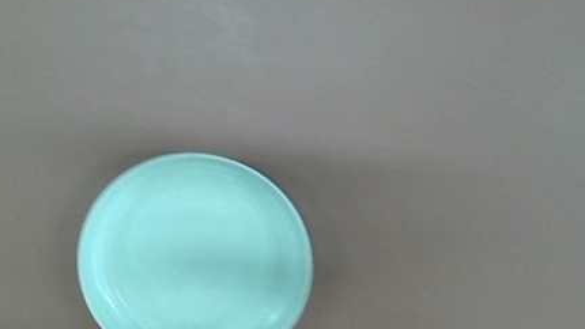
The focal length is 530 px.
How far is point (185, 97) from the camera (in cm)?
43.8
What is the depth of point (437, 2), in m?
0.422
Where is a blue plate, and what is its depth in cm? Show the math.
Pixel: (196, 253)
Edges: (78, 263), (312, 263)
Apparent size = 312 - 78 = 234 px
Real size ≈ 19.8 cm
Depth = focal length × real size / apparent size = 530 × 19.8 / 234 = 44.8 cm
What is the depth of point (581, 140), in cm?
45.1
